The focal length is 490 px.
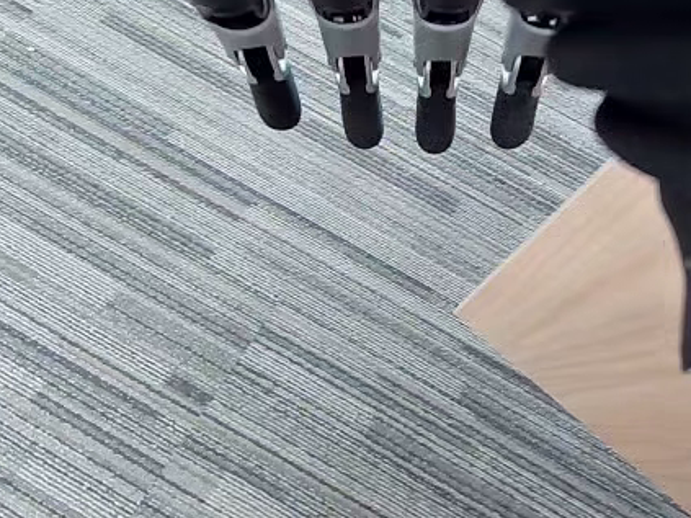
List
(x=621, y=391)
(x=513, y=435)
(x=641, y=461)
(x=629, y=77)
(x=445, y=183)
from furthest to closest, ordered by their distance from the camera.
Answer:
(x=445, y=183), (x=513, y=435), (x=641, y=461), (x=621, y=391), (x=629, y=77)

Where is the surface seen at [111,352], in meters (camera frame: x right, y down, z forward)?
(-0.228, 0.091, 0.541)

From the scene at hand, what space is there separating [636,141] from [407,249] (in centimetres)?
55.9

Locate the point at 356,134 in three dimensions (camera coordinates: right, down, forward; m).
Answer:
(0.005, -0.048, 0.189)

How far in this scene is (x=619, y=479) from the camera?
52.5 centimetres

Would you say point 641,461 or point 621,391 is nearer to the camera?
point 621,391

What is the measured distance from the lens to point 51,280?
0.563 metres

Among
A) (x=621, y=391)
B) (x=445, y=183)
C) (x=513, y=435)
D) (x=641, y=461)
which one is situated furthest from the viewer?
(x=445, y=183)

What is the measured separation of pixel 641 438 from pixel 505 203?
1.071ft

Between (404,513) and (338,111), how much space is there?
0.484m

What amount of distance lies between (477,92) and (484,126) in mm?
61

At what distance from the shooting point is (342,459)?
0.518 meters

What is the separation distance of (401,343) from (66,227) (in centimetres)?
38.3

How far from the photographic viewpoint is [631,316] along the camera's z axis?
305 millimetres

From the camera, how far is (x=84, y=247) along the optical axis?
22.74 inches

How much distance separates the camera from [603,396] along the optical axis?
409 mm

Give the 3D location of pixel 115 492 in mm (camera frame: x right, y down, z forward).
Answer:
(-203, 209, 499)

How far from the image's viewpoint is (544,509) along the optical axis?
512 millimetres

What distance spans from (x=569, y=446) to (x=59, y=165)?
652 millimetres

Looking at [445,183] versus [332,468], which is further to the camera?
[445,183]

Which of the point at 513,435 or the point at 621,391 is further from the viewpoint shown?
the point at 513,435

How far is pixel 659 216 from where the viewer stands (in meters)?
0.232

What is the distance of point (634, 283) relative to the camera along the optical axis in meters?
0.281
